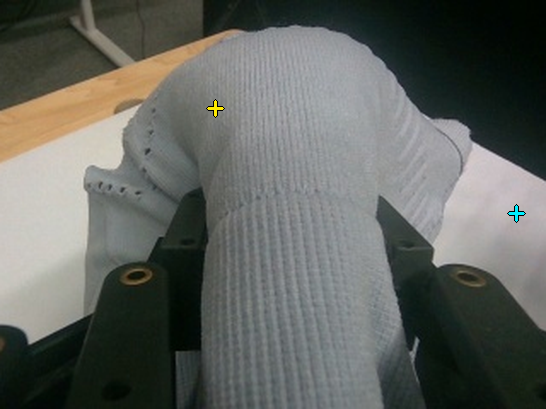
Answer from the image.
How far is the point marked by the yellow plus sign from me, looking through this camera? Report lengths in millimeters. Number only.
89
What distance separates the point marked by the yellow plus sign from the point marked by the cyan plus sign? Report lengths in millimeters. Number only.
381
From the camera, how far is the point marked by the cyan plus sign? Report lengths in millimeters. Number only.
376
